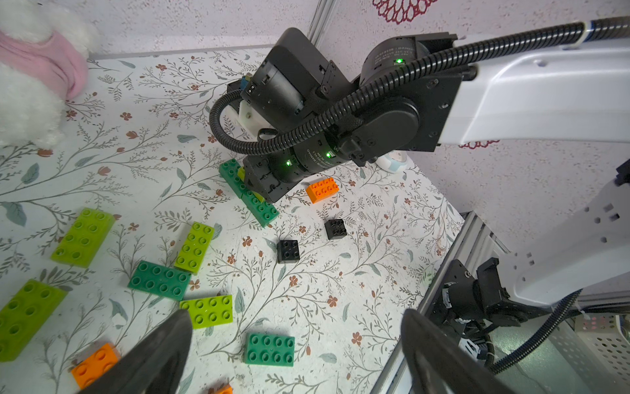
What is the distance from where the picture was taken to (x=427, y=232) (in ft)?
1.778

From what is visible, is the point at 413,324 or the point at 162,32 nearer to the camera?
the point at 413,324

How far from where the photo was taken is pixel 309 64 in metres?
0.176

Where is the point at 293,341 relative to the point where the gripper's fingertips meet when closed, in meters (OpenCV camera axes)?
(-0.008, 0.137, 0.205)

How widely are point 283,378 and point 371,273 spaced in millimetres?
226

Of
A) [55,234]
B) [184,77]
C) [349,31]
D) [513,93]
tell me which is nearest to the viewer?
[513,93]

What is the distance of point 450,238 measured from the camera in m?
0.565

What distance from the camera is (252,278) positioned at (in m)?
0.339

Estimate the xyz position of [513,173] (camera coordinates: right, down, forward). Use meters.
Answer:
(0.543, -0.051, 0.557)

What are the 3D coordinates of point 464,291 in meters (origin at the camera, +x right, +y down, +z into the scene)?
(0.318, 0.174, 0.422)

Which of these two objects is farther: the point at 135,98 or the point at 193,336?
the point at 135,98

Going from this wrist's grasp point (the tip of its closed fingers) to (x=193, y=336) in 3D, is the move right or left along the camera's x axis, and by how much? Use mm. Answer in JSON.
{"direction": "left", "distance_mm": 135}

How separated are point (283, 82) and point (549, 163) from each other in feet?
2.200

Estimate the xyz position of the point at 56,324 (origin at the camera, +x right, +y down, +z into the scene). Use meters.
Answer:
(-0.267, 0.134, 0.241)

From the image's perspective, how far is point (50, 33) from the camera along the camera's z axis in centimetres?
27.0

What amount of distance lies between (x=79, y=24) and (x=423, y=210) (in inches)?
29.89

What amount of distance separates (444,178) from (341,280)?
1.662 feet

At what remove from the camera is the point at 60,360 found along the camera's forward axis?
0.755 feet

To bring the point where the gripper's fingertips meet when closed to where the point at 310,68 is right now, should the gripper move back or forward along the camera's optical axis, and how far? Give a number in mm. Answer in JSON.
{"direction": "forward", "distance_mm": 80}

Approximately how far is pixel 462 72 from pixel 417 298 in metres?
0.421

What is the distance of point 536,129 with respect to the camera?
0.162 meters

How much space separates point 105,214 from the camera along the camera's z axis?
0.289 metres

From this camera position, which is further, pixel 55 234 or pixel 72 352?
pixel 55 234

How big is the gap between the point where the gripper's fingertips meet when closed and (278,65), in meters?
0.170

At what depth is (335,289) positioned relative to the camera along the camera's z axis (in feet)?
1.266

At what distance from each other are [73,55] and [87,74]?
35mm

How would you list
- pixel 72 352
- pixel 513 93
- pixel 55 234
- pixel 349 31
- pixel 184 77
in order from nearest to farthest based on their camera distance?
1. pixel 513 93
2. pixel 72 352
3. pixel 55 234
4. pixel 184 77
5. pixel 349 31
